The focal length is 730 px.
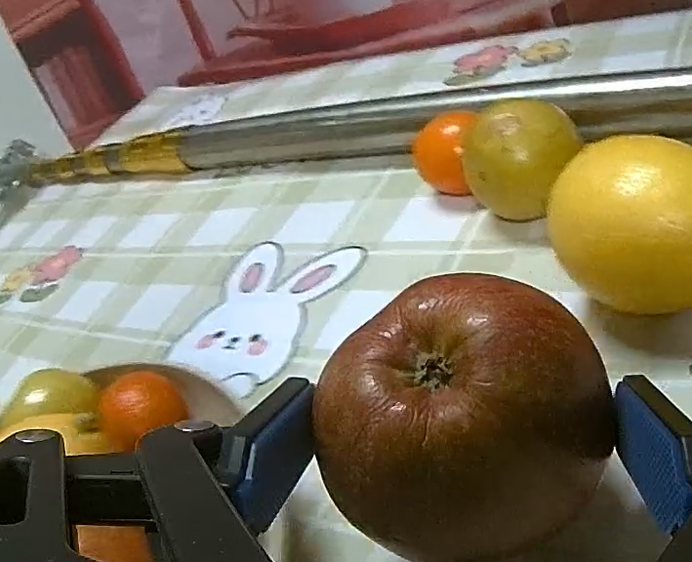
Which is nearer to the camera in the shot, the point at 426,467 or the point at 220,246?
the point at 426,467

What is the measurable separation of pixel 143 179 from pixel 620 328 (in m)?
0.384

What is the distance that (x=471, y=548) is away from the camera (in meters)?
0.124

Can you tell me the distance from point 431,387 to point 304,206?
0.876ft

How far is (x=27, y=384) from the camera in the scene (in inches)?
9.91

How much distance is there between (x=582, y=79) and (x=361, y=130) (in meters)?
0.122

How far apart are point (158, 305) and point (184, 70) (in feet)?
1.841

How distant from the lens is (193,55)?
2.716 ft

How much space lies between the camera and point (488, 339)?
122 mm

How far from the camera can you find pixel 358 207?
1.157 ft

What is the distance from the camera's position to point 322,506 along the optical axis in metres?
0.218

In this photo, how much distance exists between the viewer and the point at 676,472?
0.305 feet

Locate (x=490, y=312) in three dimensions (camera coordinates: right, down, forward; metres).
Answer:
(0.025, 0.006, 0.125)

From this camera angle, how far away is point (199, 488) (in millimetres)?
84

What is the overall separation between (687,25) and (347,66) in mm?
255

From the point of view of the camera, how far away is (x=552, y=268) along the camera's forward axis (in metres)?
0.258

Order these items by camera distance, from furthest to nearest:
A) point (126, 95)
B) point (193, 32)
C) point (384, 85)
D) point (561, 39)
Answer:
point (126, 95), point (193, 32), point (384, 85), point (561, 39)

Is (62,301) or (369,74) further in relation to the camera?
(369,74)

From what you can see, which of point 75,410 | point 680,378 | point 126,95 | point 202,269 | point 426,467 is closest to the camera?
point 426,467

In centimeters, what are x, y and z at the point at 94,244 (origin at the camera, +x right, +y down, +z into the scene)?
(-16.7, -2.1, 46.2)

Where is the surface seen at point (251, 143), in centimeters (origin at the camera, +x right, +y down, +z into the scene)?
(-5.7, -8.0, 42.7)

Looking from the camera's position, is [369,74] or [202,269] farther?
[369,74]

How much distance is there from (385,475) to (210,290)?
24.6 cm
